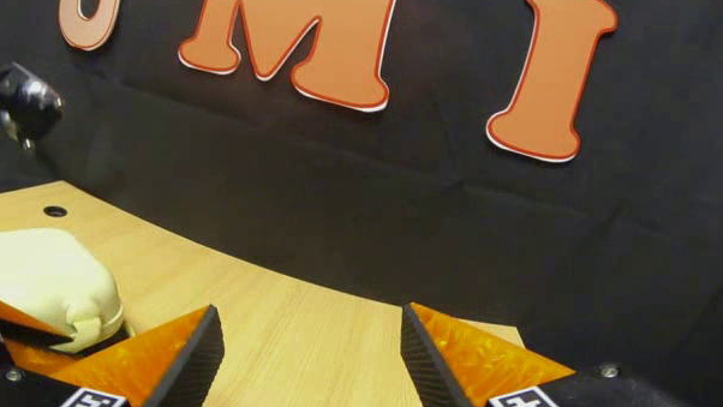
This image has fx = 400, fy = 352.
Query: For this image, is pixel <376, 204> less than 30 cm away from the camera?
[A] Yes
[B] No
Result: B
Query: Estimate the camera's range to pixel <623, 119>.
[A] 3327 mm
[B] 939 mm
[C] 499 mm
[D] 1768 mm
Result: C
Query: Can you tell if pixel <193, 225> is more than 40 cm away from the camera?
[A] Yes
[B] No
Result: A
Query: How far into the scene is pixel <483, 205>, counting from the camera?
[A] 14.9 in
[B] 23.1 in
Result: B
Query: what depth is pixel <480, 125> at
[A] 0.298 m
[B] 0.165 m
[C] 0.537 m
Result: C
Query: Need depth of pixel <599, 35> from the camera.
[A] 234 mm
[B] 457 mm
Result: B
